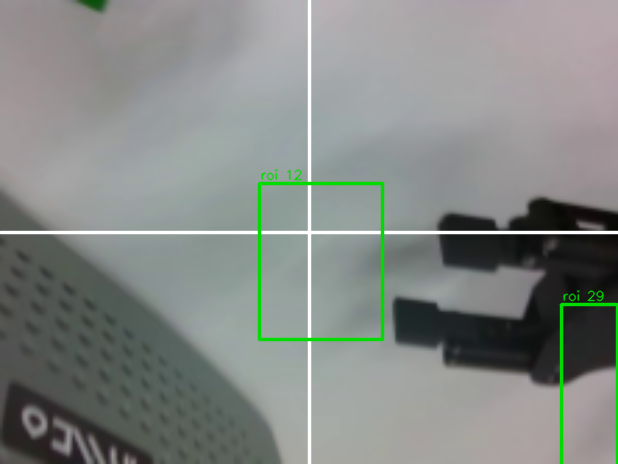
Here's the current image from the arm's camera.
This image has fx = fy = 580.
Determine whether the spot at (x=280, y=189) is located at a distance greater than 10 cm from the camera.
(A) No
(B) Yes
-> (B)
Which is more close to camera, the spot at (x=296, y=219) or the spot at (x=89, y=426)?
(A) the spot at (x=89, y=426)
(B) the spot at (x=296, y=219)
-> (A)
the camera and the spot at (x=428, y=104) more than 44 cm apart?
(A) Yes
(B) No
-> (B)
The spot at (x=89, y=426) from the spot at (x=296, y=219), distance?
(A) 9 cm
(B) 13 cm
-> (B)
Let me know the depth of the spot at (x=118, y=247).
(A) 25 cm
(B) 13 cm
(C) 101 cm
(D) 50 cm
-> (A)
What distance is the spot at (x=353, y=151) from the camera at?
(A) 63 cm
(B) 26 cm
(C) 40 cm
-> (B)
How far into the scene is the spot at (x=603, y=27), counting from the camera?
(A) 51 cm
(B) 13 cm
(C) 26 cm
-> (C)
